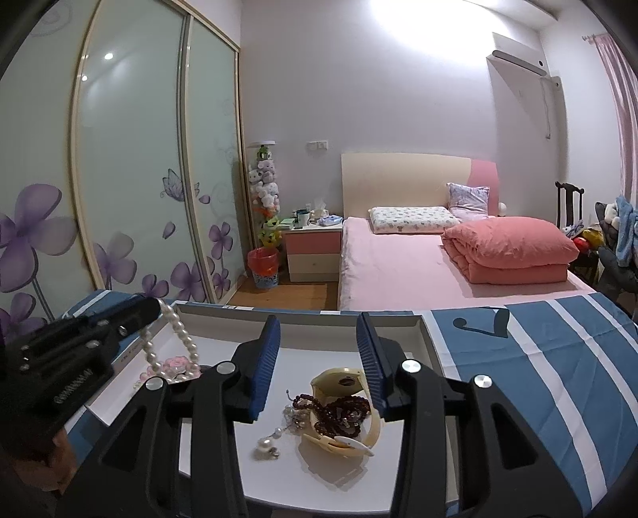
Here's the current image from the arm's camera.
Operator: what is distance of the point at (163,362) to the camera
Reply in plain English.
Robot: The z-distance from the camera to the point at (163,362) is 0.8ft.
Operator: For this image, determine the depth of the point at (449,197). Reply in plain English.
Robot: Along the camera's viewing axis, the point at (449,197) is 6.1ft out.
Operator: Is the point at (146,152) less than 2ft from the camera?
Robot: no
Operator: How far away does the point at (392,106) sit from the point where this was shot? Reply in plain English.
Robot: The point at (392,106) appears at a camera distance of 5.8ft.
Operator: I want to know how far the point at (163,362) is from the point at (392,106). Reply in plain English.
Robot: The real-world distance between the point at (163,362) and the point at (392,106) is approximately 7.4ft.
Operator: In this picture, how far from the camera is the point at (449,221)? Reply in plain English.
Robot: The distance between the lens and the point at (449,221) is 5.1ft.
